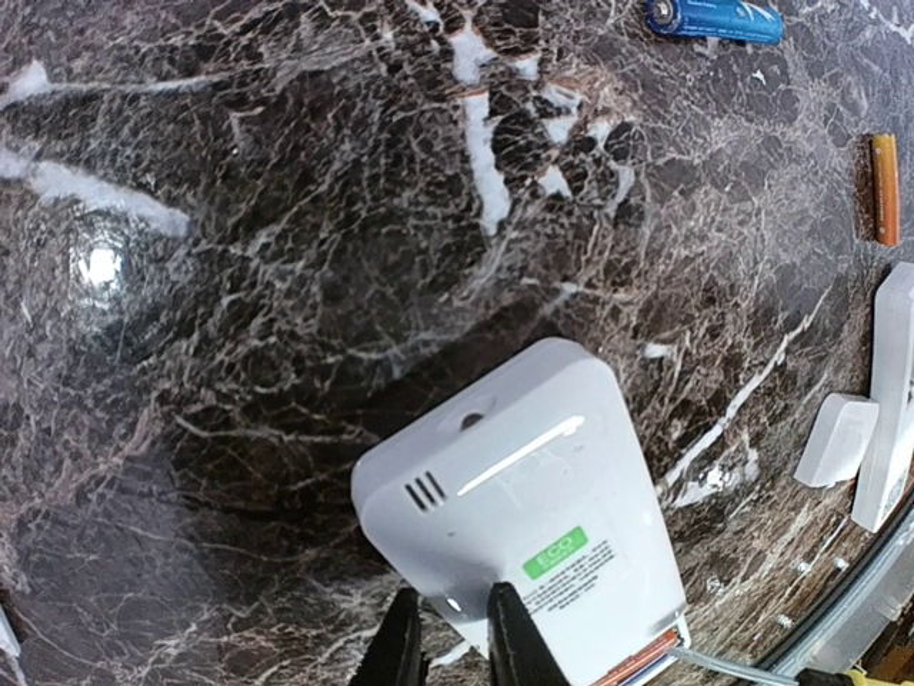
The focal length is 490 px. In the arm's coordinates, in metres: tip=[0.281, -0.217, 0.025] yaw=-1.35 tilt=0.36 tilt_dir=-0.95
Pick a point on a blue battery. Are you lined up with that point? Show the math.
Blue battery: at (729, 20)
Going straight down, the gripper lands at: (435, 561)
Offset right in the picture ≈ 0.068 m
Offset up in the picture ≈ 0.125 m
Picture right, in the arm's axes = (cos(yaw), sin(yaw)) = (cos(-1.35), sin(-1.35)) = (0.219, -0.976)
Picture up, in the arm's axes = (-sin(yaw), cos(yaw)) = (0.976, 0.219)
Move = offset right × picture right + offset up × picture up = 0.068 × (0.219, -0.976) + 0.125 × (0.976, 0.219) = (0.137, -0.039) m
Goal = tip + move = (0.281, -0.217) + (0.137, -0.039) = (0.418, -0.256) m
Distance to move = √(0.137² + (-0.039)²) = 0.142 m
Lined up (within 0.02 m)? 0.142 ≥ 0.02, so no
